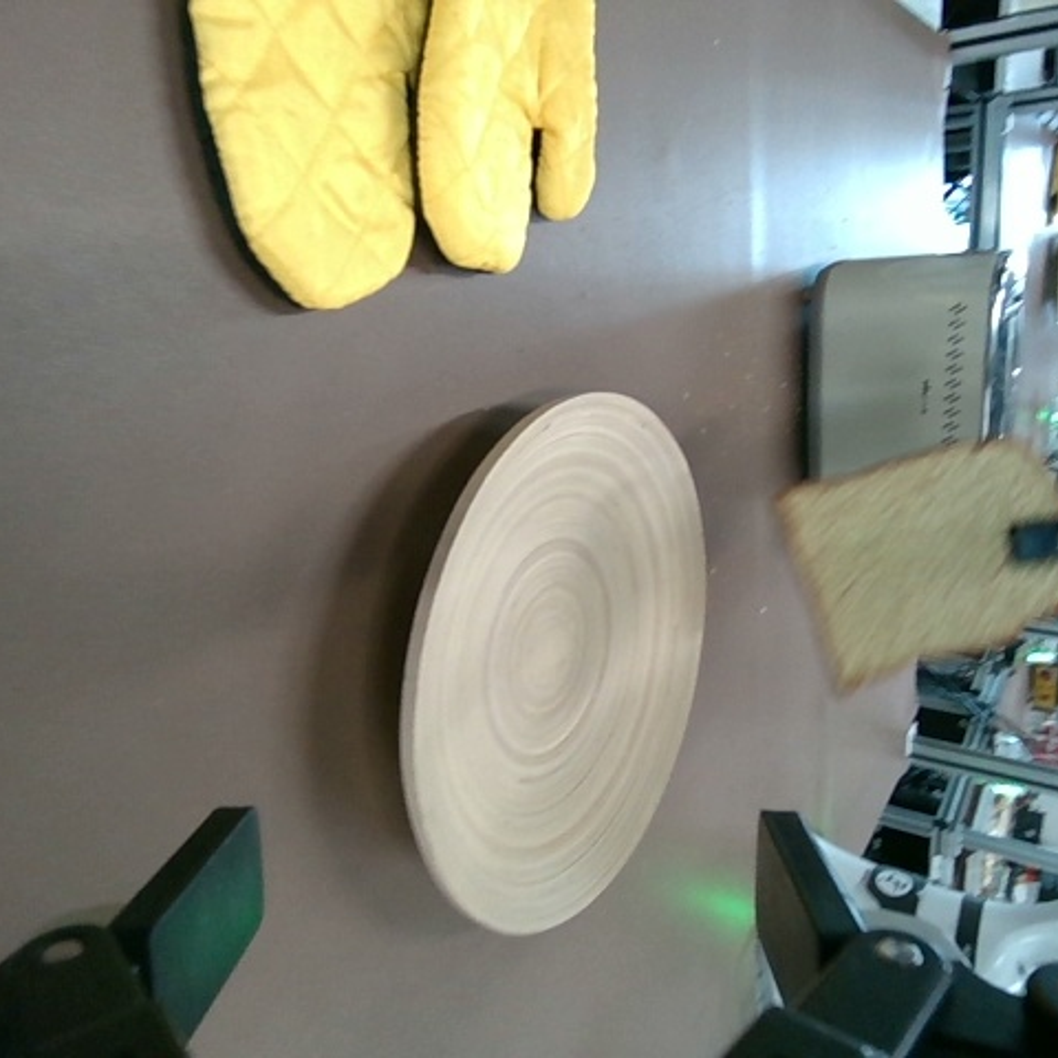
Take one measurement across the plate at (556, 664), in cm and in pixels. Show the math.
Physical size ≈ 28.4 cm
Opposite edges: (506, 935), (597, 394)
Size in pixels = sqrt((597 - 506)^2 + (935 - 394)^2) = 549 px
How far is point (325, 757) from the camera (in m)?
0.379
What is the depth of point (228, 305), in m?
0.315
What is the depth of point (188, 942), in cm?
12.2
